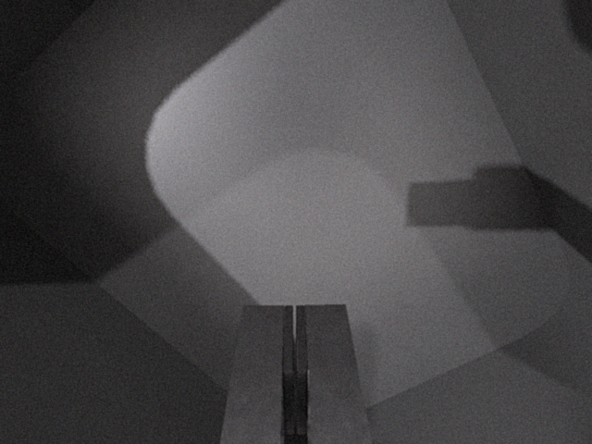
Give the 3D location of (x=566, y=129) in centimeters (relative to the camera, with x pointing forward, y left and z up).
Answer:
(9.7, -6.4, 2.2)

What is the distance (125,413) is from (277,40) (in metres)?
0.138

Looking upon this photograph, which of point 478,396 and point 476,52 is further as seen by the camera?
point 478,396

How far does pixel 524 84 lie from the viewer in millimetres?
104

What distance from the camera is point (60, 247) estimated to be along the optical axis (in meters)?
0.161

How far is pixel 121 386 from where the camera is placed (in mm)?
153

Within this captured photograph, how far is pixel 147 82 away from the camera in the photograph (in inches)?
5.18

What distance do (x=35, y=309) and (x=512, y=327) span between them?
19.3 centimetres

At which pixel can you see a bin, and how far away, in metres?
[294,203], 0.154 metres

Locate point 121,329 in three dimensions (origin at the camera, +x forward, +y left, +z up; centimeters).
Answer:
(16.8, 7.1, -4.4)

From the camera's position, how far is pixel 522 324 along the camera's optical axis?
0.185 metres

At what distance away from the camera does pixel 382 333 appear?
18.6 cm

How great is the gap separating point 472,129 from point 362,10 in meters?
0.054

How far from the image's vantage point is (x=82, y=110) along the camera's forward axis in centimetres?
13.5

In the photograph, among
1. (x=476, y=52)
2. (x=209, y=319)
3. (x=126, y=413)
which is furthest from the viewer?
(x=209, y=319)

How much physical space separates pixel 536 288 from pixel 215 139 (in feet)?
0.479

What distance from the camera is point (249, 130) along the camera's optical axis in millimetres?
140

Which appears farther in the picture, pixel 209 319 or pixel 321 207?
pixel 209 319
